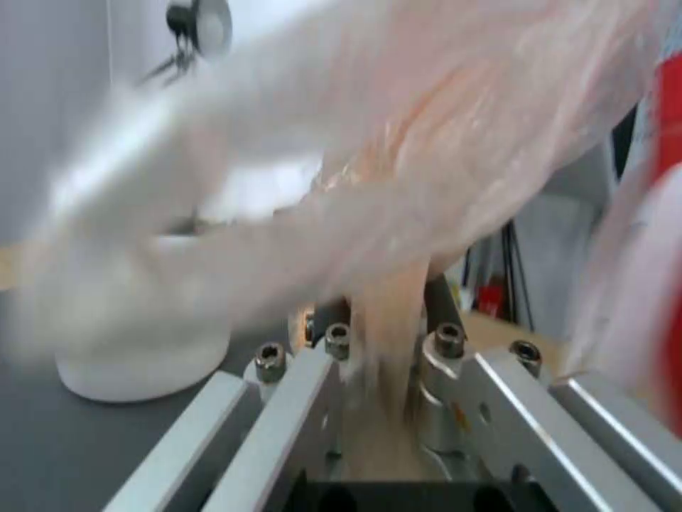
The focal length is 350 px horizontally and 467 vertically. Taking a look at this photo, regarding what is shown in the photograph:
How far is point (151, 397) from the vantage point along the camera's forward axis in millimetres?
348

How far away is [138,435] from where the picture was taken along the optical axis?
12.39 inches

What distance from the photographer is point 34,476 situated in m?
0.278

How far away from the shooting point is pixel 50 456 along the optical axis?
293 millimetres

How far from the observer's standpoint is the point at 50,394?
1.142 feet

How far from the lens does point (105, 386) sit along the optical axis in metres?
0.339

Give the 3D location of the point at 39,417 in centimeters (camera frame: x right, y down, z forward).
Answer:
(-28.6, 11.3, 32.5)

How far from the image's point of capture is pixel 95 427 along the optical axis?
0.318m

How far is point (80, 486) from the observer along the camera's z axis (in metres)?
0.274

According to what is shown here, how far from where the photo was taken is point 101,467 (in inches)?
11.30
